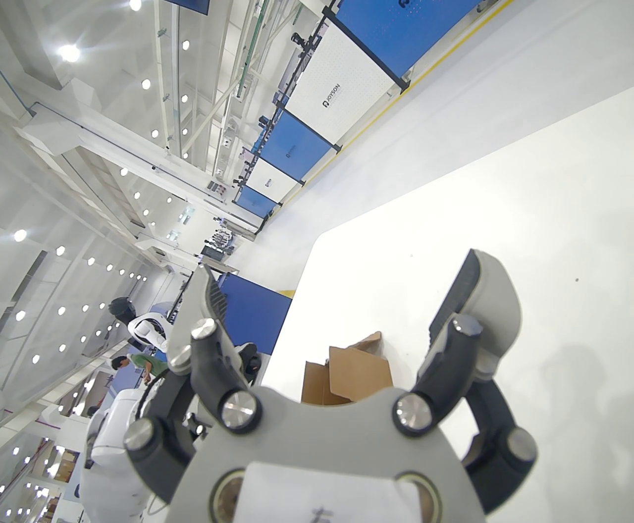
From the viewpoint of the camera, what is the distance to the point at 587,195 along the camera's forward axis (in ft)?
0.899

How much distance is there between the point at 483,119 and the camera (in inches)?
58.47

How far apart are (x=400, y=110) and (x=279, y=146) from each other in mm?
2492

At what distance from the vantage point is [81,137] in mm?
3660

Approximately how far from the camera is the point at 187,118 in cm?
542.1

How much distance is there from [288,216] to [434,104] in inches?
128.84

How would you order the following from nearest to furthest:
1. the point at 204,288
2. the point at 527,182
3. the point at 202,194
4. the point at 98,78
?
the point at 204,288 < the point at 527,182 < the point at 98,78 < the point at 202,194

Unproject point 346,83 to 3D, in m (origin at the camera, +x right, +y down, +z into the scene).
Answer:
(0.276, -2.209, 3.065)

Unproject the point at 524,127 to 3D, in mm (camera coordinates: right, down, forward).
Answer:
(1028, -647, 1194)

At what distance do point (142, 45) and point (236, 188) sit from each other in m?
2.992

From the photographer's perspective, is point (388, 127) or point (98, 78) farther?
point (98, 78)

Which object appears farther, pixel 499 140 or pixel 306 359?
pixel 499 140

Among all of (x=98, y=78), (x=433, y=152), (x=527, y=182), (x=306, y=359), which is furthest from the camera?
(x=98, y=78)

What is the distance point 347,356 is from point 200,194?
5593 millimetres

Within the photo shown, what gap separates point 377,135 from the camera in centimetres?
295.0

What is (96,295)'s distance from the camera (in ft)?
17.931

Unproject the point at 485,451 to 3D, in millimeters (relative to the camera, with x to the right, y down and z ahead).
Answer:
(45, 57, 65)

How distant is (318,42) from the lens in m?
2.661

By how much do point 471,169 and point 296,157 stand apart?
15.181ft

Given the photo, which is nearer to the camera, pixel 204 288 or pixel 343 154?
pixel 204 288

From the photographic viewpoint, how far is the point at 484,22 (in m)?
2.019

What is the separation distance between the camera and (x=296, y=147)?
4.443 metres

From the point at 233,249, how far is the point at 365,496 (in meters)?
6.572
